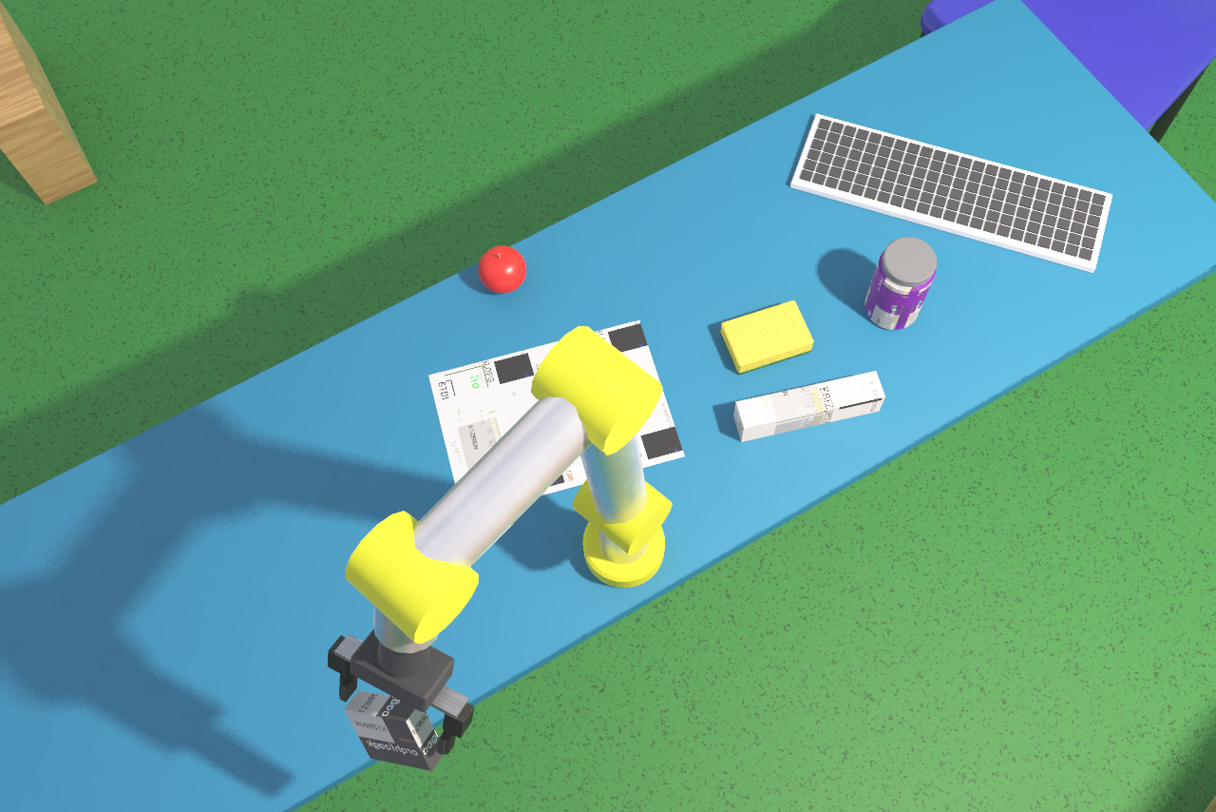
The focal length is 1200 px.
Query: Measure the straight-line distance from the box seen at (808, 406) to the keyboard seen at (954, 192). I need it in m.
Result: 0.42 metres
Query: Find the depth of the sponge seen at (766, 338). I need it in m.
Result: 1.60 metres
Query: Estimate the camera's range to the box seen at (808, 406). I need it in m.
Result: 1.54 metres
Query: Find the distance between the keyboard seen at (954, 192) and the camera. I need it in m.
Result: 1.70 metres
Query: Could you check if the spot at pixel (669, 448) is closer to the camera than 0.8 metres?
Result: no
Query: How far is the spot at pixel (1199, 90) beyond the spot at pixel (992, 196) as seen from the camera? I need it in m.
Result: 0.93 metres
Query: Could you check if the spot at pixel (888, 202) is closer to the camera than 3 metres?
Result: yes
